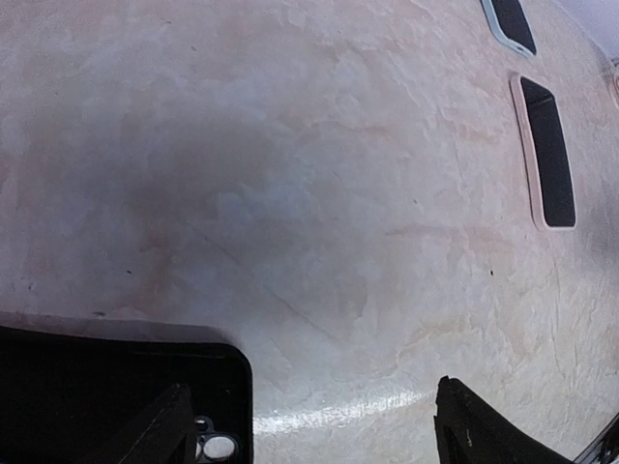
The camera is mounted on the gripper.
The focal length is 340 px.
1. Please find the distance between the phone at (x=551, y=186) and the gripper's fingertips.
Roughly 28.7 centimetres
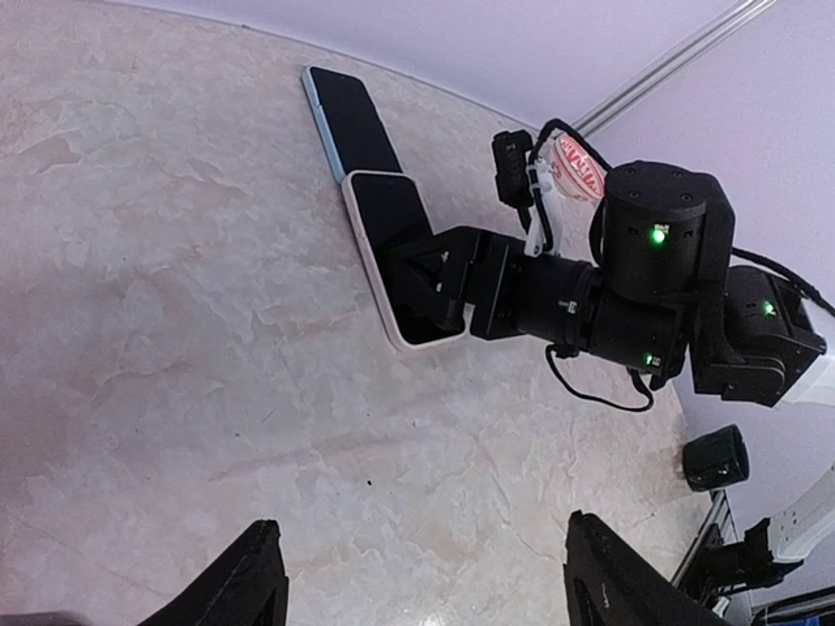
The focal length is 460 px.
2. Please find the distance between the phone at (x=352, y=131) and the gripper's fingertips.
Roughly 37.5 centimetres
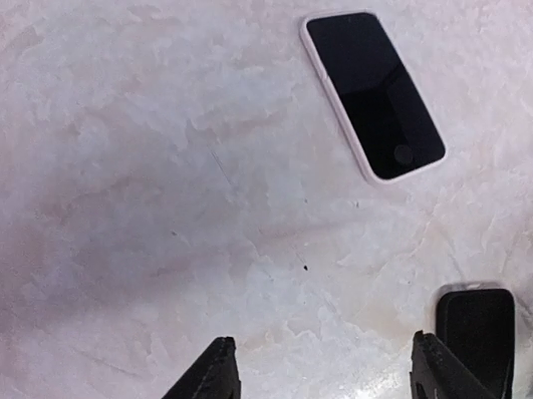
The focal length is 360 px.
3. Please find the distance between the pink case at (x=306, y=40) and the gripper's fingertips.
Roughly 23.9 centimetres
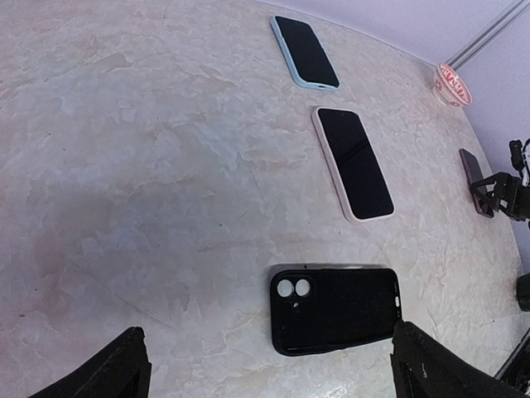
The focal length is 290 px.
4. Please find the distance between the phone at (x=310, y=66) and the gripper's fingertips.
Roughly 37.1 centimetres
